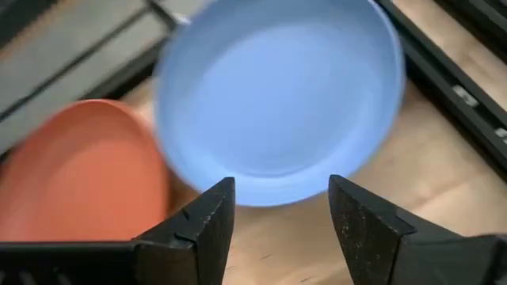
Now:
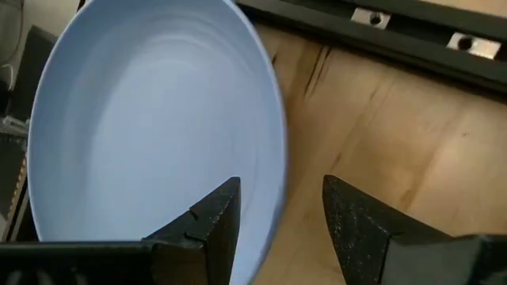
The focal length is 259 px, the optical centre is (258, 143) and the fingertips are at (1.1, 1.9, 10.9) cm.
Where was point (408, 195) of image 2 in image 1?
[418, 202]
